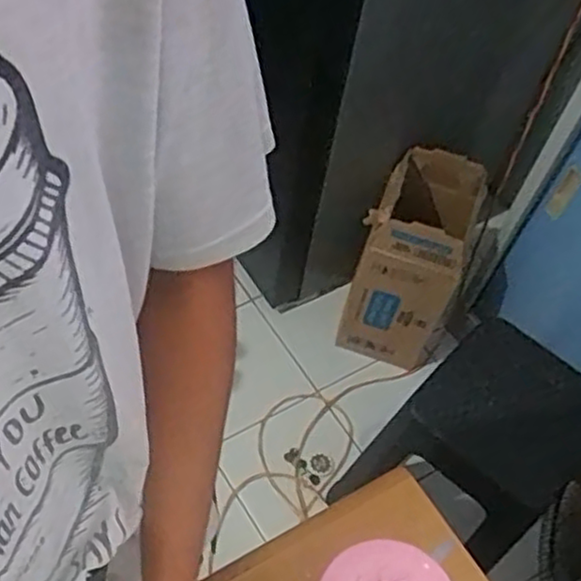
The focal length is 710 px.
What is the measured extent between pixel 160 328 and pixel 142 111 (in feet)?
0.474

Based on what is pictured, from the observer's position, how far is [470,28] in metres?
1.569

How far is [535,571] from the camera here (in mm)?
1329

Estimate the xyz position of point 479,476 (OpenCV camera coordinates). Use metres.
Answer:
(0.302, 0.308, 1.138)

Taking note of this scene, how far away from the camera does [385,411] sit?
5.292ft

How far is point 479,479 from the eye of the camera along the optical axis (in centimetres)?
113.8

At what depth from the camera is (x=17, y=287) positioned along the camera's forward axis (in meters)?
0.262

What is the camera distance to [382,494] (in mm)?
767

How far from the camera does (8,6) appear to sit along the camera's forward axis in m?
0.220

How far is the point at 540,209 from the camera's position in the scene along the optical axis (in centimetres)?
143.7

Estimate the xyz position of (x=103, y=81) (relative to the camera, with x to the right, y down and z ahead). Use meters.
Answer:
(-0.072, -0.076, 0.283)

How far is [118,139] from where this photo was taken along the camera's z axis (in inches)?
12.08

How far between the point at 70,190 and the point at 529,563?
132.6 centimetres

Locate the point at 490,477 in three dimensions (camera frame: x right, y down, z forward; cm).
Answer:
(32.0, 30.9, 113.7)
